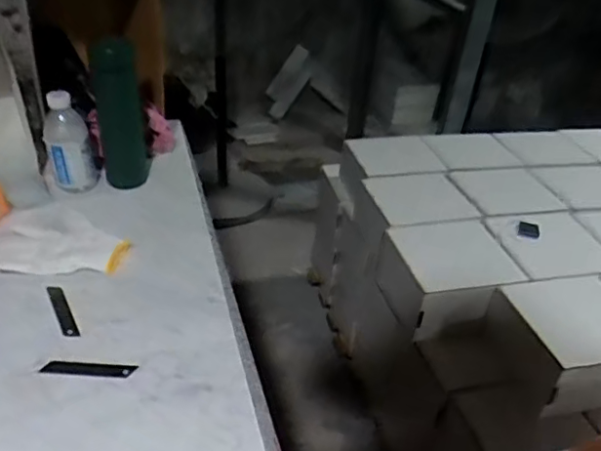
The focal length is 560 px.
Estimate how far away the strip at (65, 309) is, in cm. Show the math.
Edge pixels: (53, 286), (72, 336)
Real span: about 6.5 cm
Span in pixels = sqrt((72 - 53)^2 + (336 - 286)^2) = 53 px
Distance = focal length * real span / span in pixels = 560 * 6.5 / 53 = 68.7 cm
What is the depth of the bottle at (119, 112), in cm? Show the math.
Edge pixels: (108, 37), (129, 189)
Real span: about 24.0 cm
Span in pixels = sqrt((129 - 108)^2 + (189 - 37)^2) = 153 px
Distance = focal length * real span / span in pixels = 560 * 24.0 / 153 = 87.8 cm
